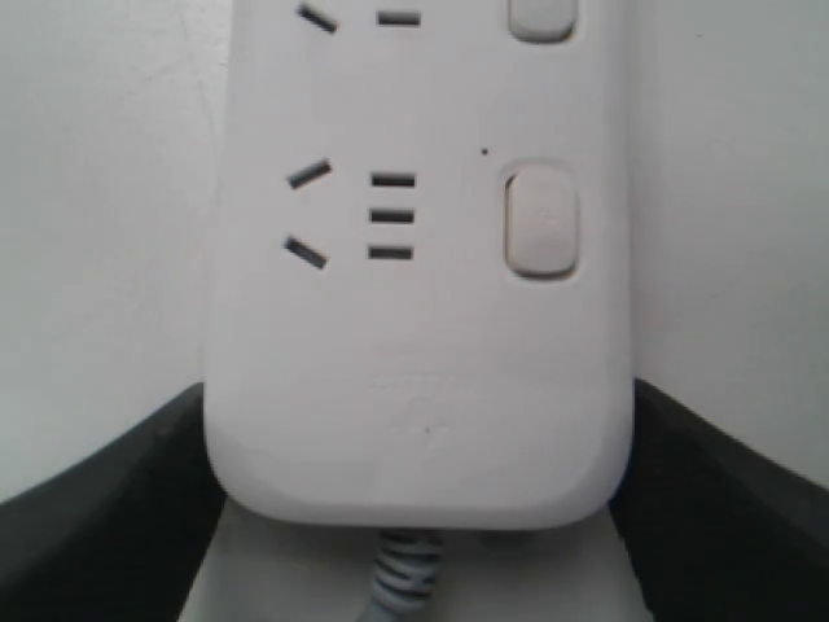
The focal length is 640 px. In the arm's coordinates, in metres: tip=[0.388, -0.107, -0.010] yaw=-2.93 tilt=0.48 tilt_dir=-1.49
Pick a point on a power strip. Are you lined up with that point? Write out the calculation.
Power strip: pixel (416, 324)
Spot straight below the gripper: (421, 452)
Gap right in the image ≈ -0.002 m
Gap up in the image ≈ 0.023 m
Image right, in the arm's axes = (cos(yaw), sin(yaw)) = (cos(-2.93), sin(-2.93)) = (-0.978, -0.210)
Image up, in the arm's axes = (-sin(yaw), cos(yaw)) = (0.210, -0.978)
Move = gap right · image right + gap up · image up = -0.002 · (-0.978, -0.210) + 0.023 · (0.210, -0.978) = (0.007, -0.022) m
Target = tip + move = (0.388, -0.107) + (0.007, -0.022) = (0.395, -0.129) m
Distance to move = √(0.007² + (-0.022)²) = 0.023 m
Lined up (within 0.02 m)? 0.023 ≥ 0.02, so no
